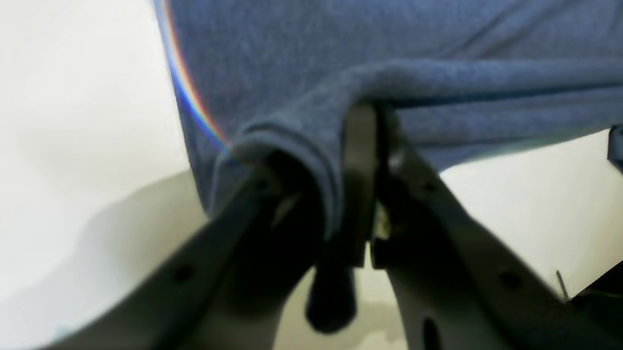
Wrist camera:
Operator: Which of these two is further from the camera: the surface at (208, 107), the surface at (208, 289)?
Robot: The surface at (208, 107)
Operator: What distance separates the surface at (608, 31) from the surface at (208, 289)?
Robot: ~0.420 m
Operator: In this picture, how far from the camera is the surface at (515, 300)?
Robot: ~0.058 m
Operator: Judging from the image, how far is the surface at (208, 107) from the surface at (367, 207)?
Robot: ~0.118 m
Operator: The surface at (180, 24) — depth?
Robot: ~0.181 m
Operator: Answer this for the image: the surface at (608, 31) closer to the camera than the surface at (367, 207)?
Robot: No
Operator: What's the depth to the surface at (613, 80)?
Robot: ~0.311 m
Operator: Judging from the image, how far is the surface at (613, 80) from the surface at (515, 300)?
Robot: ~0.360 m
